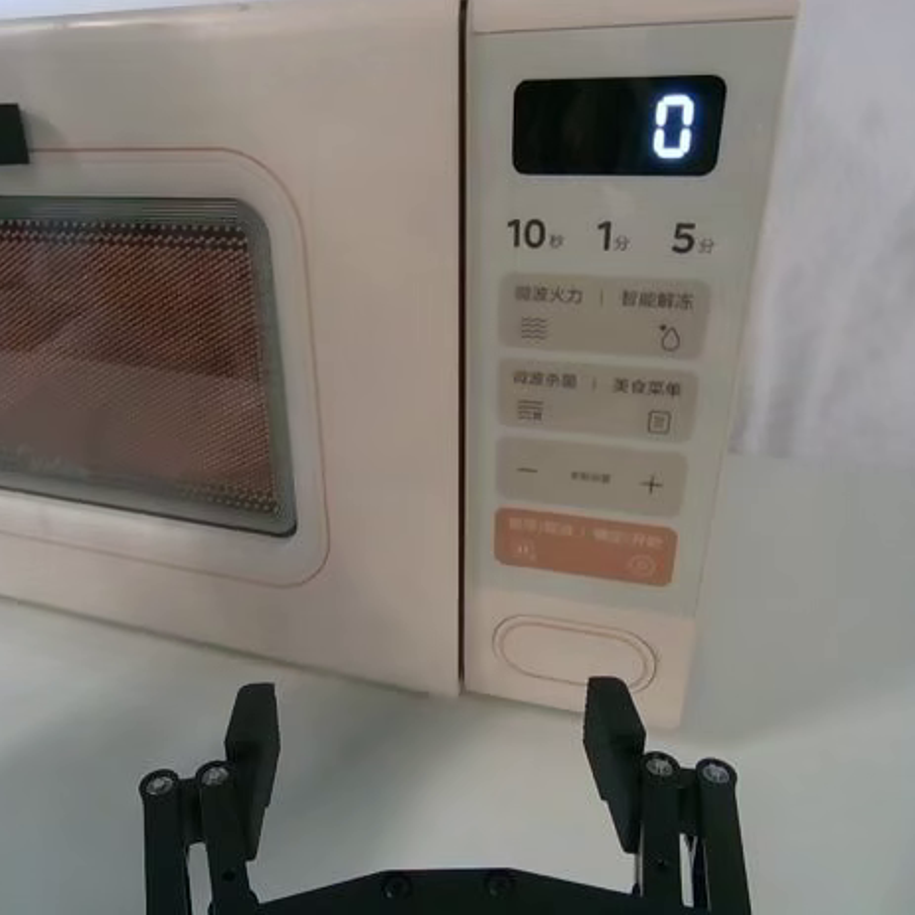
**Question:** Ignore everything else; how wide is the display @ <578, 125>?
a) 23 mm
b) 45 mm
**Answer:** a)

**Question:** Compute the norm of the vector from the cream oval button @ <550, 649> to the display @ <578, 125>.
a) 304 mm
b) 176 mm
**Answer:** b)

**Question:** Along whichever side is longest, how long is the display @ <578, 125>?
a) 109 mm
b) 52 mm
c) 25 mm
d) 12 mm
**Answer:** b)

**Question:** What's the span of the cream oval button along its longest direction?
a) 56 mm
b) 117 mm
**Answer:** a)

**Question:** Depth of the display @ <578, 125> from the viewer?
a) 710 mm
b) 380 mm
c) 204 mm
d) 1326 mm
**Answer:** c)

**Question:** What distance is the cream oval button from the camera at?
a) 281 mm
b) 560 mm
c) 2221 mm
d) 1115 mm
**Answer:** a)

